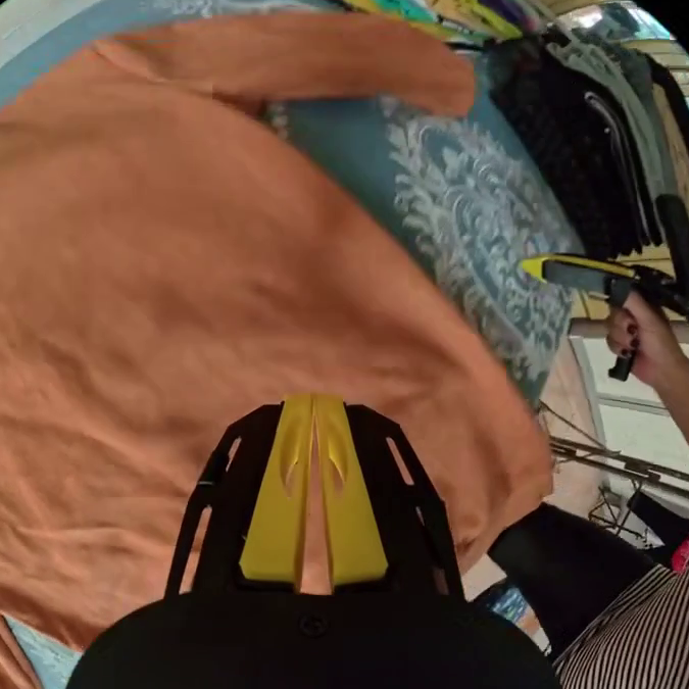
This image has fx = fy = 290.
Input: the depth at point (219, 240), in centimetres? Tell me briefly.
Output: In camera coordinates, point (219, 240) has a depth of 24.5 centimetres.
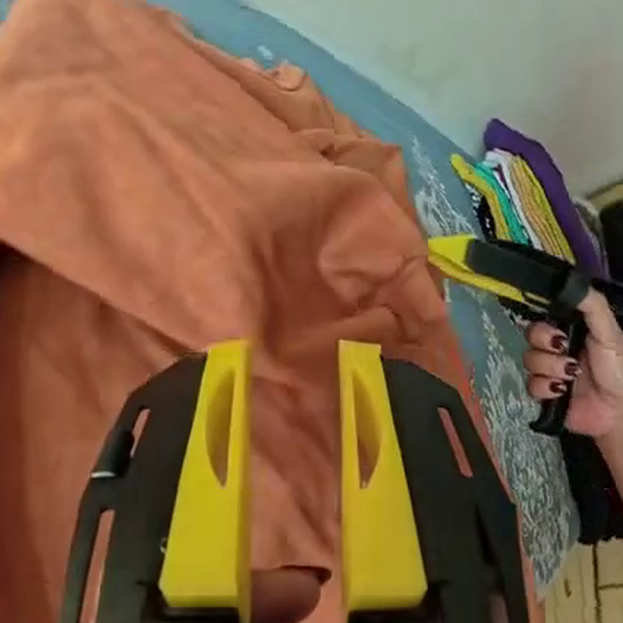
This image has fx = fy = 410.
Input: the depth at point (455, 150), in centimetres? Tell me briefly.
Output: In camera coordinates, point (455, 150) has a depth of 113.1 centimetres.
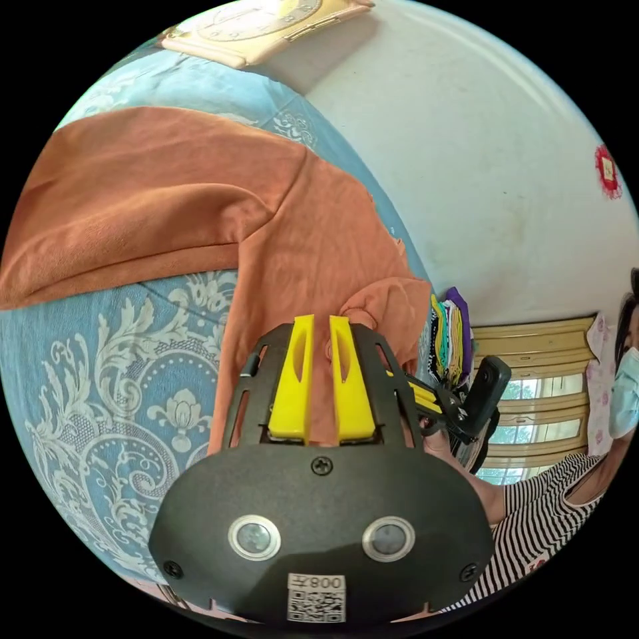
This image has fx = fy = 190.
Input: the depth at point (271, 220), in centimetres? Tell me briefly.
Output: In camera coordinates, point (271, 220) has a depth of 20.2 centimetres.
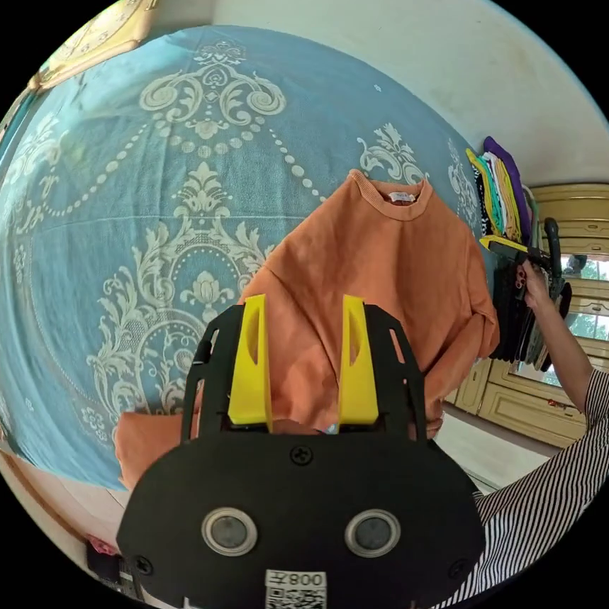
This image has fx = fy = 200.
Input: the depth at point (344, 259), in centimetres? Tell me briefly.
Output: In camera coordinates, point (344, 259) has a depth of 33.0 centimetres.
